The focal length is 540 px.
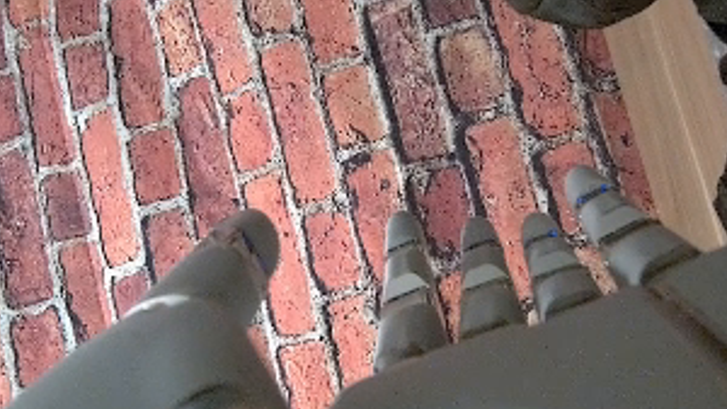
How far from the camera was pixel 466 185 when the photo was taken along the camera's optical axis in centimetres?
57.3

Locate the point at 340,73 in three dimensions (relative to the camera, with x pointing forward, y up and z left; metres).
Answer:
(0.621, 0.138, 0.024)

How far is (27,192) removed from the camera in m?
0.743

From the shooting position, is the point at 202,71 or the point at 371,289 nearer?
the point at 371,289

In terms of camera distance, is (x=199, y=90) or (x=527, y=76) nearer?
(x=527, y=76)

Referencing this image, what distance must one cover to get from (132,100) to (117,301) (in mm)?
234

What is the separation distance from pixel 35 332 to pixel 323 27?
50.3cm

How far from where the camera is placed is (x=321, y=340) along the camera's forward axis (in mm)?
617

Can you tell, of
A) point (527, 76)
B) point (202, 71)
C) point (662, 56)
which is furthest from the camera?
point (202, 71)

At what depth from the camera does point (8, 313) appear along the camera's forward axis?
2.371ft

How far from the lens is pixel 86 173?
0.725 m

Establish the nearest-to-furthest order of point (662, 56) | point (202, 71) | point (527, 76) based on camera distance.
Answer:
point (662, 56)
point (527, 76)
point (202, 71)

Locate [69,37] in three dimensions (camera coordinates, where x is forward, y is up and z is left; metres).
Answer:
(0.754, 0.205, 0.388)

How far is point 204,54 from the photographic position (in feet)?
2.261

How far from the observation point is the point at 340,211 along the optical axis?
0.613 meters

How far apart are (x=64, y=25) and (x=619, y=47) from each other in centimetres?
69.9

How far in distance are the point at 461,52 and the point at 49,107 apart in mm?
544

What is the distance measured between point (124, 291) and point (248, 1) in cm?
36.3

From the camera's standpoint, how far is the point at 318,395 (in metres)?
0.617

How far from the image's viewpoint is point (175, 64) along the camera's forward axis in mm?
706

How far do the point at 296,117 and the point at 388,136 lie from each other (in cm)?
11.5

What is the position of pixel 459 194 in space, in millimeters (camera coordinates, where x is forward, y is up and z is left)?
(575, 10, -105)
